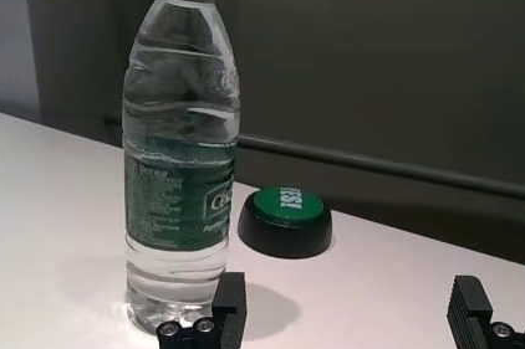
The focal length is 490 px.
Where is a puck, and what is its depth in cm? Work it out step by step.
Position in the image: (285, 221)
Endpoints: (239, 222), (330, 222)
Apparent size = 330 - 239 = 91 px
Actual size ≈ 7.8 cm
Distance from the camera = focal length · actual size / apparent size = 490 · 7.8 / 91 = 42.0 cm
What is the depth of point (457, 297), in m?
0.164
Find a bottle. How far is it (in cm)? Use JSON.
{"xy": [179, 139], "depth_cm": 24.4}
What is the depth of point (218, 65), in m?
0.243
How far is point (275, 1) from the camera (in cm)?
86.1
